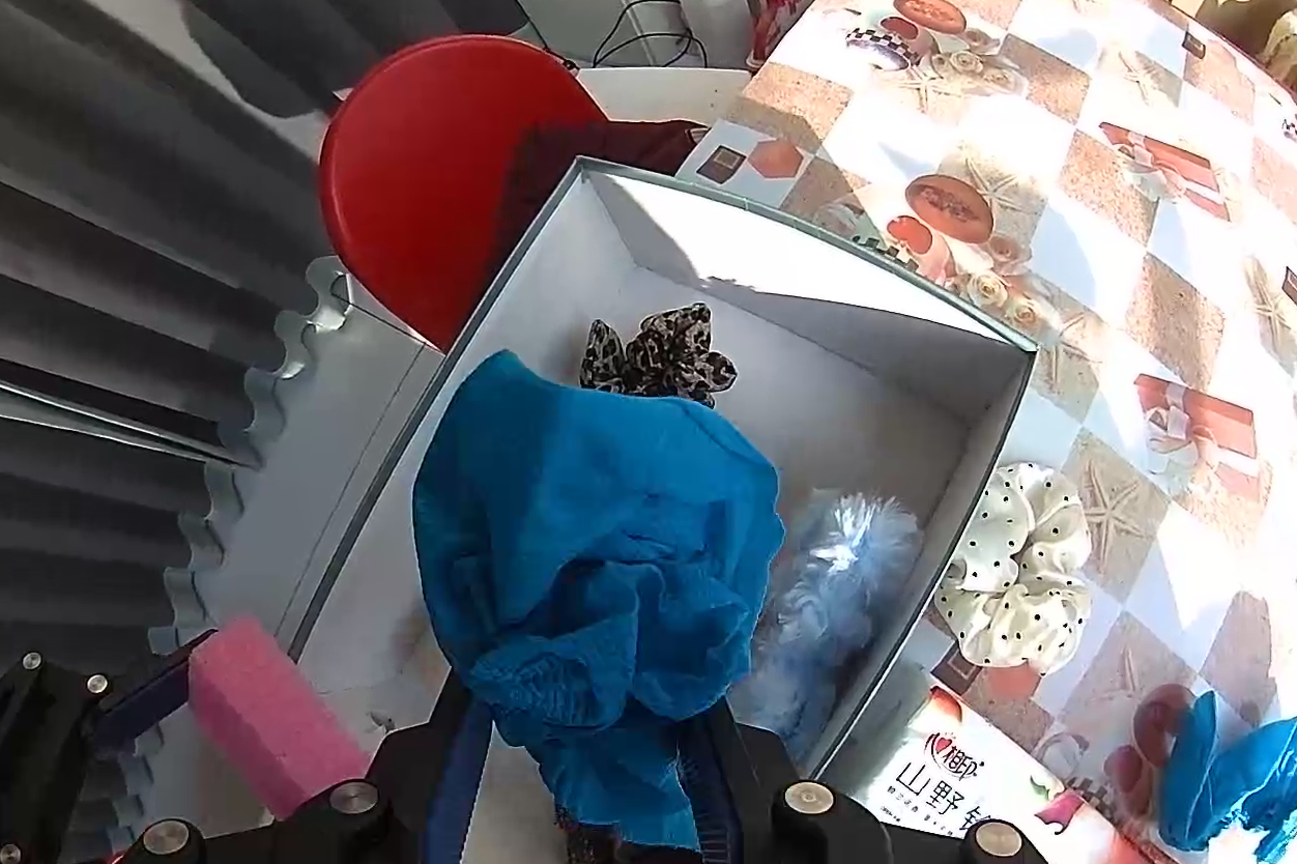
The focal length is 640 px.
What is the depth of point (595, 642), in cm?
8.9
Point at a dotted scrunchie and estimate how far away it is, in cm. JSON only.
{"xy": [1016, 566], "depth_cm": 22.2}
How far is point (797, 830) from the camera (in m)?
0.072
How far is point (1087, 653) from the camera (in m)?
0.229
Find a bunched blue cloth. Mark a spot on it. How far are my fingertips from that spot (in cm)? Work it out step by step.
Where the fingertips would meet: at (588, 688), depth ≈ 12.9 cm
Bunched blue cloth: at (592, 571), depth ≈ 9.2 cm
Ahead = object depth - fingertip depth = 9.2 - 12.9 = -3.7 cm
Right of the fingertips ≈ 0.0 cm
Down from the fingertips ≈ -2.8 cm
Total distance = √(ahead² + right² + down²) = √((-3.7)² + 0.0² + (-2.8)²) = 4.6 cm
